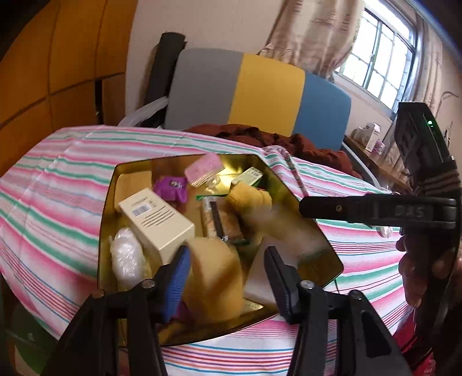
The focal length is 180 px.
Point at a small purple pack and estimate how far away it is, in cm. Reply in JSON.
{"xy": [172, 188], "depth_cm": 27.3}
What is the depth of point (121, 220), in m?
0.233
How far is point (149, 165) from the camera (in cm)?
28.8
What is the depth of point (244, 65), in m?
0.780
